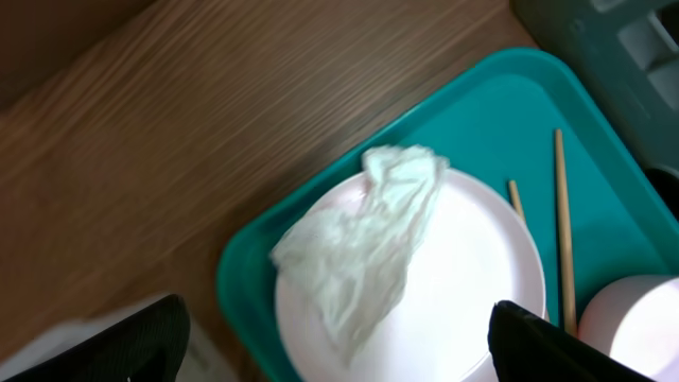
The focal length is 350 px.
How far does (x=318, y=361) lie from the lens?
0.819ft

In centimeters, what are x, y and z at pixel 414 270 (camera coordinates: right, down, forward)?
(5.5, 5.9, 26.1)

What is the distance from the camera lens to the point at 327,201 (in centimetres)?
24.5

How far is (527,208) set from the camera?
0.265 meters

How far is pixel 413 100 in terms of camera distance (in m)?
0.267

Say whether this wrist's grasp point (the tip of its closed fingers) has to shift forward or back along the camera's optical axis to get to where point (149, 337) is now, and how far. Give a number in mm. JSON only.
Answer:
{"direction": "back", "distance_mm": 19}

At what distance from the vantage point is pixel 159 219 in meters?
0.267

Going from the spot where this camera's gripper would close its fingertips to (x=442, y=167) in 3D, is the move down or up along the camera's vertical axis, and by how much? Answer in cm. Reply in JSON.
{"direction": "up", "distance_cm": 5.2}

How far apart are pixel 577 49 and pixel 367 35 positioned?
0.151 meters

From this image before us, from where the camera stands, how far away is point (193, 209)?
10.51 inches

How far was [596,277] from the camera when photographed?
264 millimetres

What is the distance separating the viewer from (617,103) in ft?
0.793

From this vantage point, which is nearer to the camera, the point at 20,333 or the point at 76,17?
the point at 76,17

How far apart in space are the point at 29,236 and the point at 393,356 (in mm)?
298

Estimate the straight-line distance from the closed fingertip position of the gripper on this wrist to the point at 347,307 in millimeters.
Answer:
174

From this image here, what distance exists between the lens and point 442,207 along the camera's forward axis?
25.3cm

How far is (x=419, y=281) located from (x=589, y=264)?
0.133 m

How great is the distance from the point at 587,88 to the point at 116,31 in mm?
363

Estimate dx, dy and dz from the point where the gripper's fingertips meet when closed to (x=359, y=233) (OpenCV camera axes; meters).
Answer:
(0.014, -0.003, 0.162)

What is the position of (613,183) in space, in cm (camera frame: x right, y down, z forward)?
(20.9, -0.7, 26.2)

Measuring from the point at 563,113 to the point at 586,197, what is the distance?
0.068 metres

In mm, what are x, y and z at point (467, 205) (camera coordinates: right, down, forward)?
(91, 10, 248)

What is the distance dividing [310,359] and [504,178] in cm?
19.8

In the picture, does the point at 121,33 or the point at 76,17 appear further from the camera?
the point at 121,33
